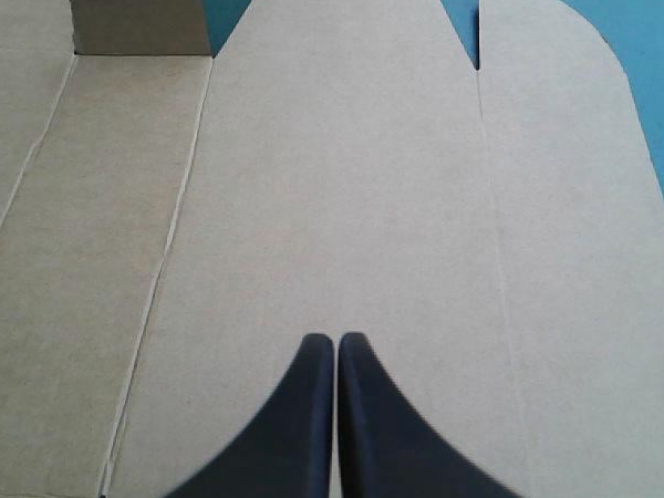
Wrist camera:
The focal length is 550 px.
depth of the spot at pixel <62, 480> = 24.2 centimetres
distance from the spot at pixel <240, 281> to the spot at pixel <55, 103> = 18.0 centimetres
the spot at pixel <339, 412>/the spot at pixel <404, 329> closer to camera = the spot at pixel <339, 412>
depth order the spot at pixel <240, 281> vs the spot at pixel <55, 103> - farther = the spot at pixel <55, 103>
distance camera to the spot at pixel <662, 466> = 25.4 centimetres
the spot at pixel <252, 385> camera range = 26.5 centimetres
